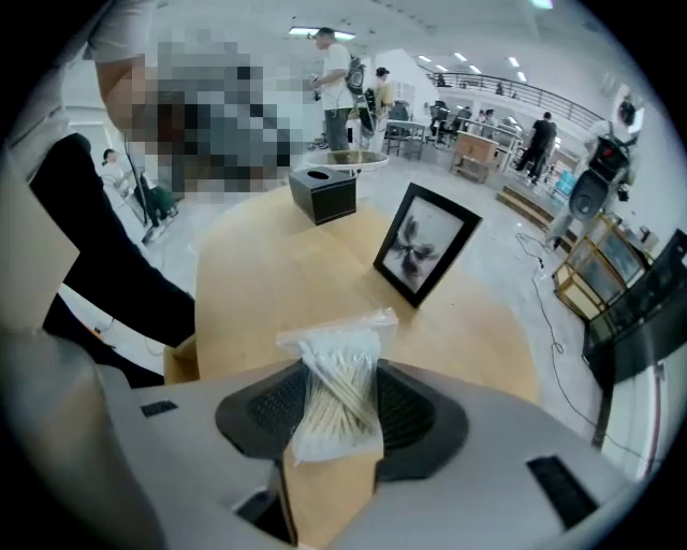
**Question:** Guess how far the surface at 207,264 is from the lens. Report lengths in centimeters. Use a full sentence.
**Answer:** The camera sees the surface at 207,264 at a depth of 34.3 centimeters.

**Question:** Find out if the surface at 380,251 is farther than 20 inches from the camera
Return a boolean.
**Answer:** False

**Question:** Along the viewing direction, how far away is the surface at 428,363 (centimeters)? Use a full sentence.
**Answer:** The surface at 428,363 lies at roughly 19.3 centimeters from the camera.

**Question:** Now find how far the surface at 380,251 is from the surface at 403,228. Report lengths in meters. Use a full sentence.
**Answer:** A straight line from the surface at 403,228 to the surface at 380,251 would be 0.061 meters long.

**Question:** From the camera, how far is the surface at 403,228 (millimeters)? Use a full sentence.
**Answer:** The estimated depth of the surface at 403,228 from the camera is 233 millimeters.

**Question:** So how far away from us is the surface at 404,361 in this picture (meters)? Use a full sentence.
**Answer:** The surface at 404,361 lies at roughly 0.199 meters from the camera.

